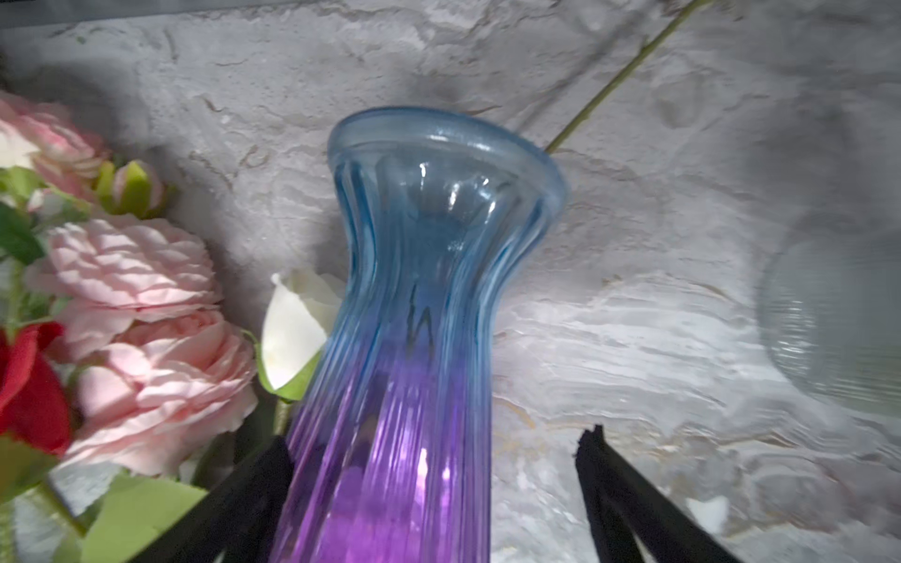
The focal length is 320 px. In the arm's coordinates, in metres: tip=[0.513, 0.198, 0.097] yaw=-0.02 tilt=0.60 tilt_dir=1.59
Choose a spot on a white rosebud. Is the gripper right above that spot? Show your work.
White rosebud: pixel (286, 327)
Going straight down, the gripper lands at: (435, 389)
Offset right in the image ≈ -0.066 m
Offset up in the image ≈ 0.034 m
Image right, in the arm's axes = (cos(yaw), sin(yaw)) = (cos(-0.02), sin(-0.02)) = (1.000, -0.020)
Image up, in the arm's axes = (-sin(yaw), cos(yaw)) = (0.020, 1.000)
Move = offset right · image right + offset up · image up = -0.066 · (1.000, -0.020) + 0.034 · (0.020, 1.000) = (-0.065, 0.035) m
Goal = tip + move = (0.513, 0.198) + (-0.065, 0.035) = (0.448, 0.233) m
Length of the move = √((-0.065)² + 0.035²) = 0.074 m
Lined up (within 0.02 m)? 0.074 ≥ 0.02, so no
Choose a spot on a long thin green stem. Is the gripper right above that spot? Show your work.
Long thin green stem: pixel (564, 133)
Going straight down, the gripper lands at: (435, 389)
Offset right in the image ≈ 0.081 m
Offset up in the image ≈ 0.142 m
Image right, in the arm's axes = (cos(yaw), sin(yaw)) = (cos(-0.02), sin(-0.02)) = (1.000, -0.020)
Image up, in the arm's axes = (-sin(yaw), cos(yaw)) = (0.020, 1.000)
Move = offset right · image right + offset up · image up = 0.081 · (1.000, -0.020) + 0.142 · (0.020, 1.000) = (0.084, 0.140) m
Goal = tip + move = (0.513, 0.198) + (0.084, 0.140) = (0.597, 0.338) m
Length of the move = √(0.084² + 0.140²) = 0.163 m
Lined up (within 0.02 m)? 0.163 ≥ 0.02, so no
